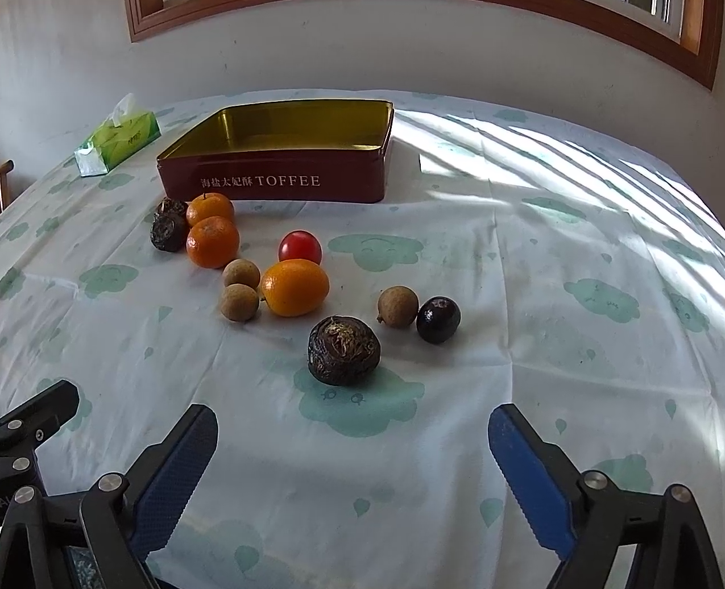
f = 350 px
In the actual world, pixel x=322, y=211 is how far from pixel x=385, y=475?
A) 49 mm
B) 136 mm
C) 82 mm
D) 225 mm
D) 225 mm
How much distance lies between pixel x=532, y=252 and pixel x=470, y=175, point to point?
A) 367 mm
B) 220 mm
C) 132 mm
C) 132 mm
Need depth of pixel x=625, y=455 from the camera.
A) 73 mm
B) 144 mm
B) 144 mm
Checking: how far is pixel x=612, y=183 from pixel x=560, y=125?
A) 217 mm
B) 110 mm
A) 217 mm
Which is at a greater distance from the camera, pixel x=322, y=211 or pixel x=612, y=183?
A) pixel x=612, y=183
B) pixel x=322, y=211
A) pixel x=612, y=183
